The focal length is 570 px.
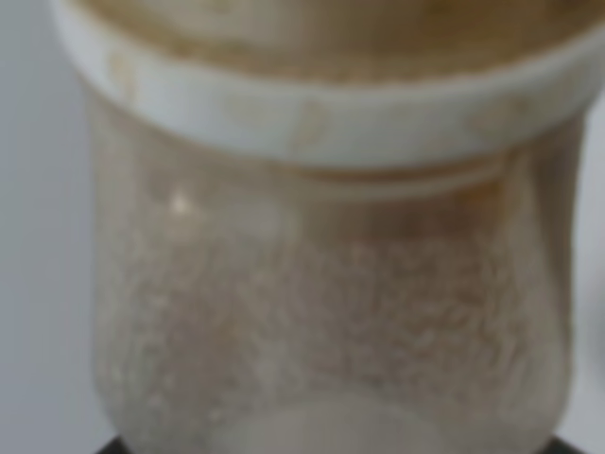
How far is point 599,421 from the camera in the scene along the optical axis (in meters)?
0.274

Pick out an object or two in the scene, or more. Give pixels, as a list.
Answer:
- bottle (331, 311)
